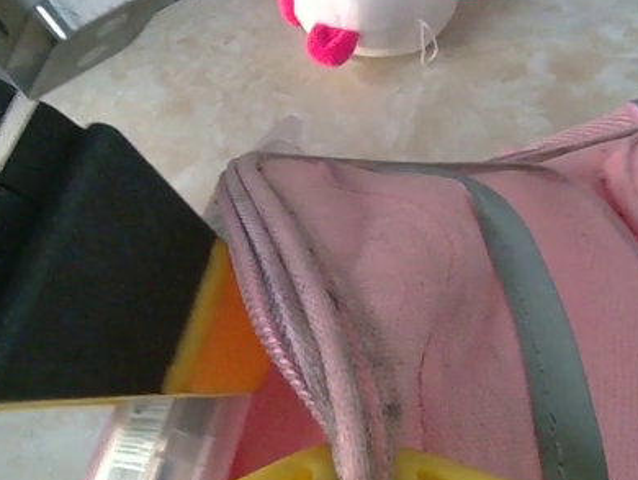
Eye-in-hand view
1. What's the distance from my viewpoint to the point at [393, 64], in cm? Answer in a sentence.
The distance from the camera to the point at [393, 64] is 48.3 centimetres.
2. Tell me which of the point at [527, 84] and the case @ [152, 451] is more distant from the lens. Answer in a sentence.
From the camera's viewpoint, the farther of the point at [527, 84] and the case @ [152, 451] is the point at [527, 84].
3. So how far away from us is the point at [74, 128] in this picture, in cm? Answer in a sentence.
From the viewpoint of this photo, the point at [74, 128] is 13.7 centimetres away.
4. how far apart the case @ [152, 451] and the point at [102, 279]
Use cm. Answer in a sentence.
distance from the case @ [152, 451] to the point at [102, 279] is roughly 5.3 centimetres
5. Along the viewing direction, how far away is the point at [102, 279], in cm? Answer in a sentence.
The point at [102, 279] has a depth from the camera of 12.9 centimetres.
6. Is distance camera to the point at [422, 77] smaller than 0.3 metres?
no
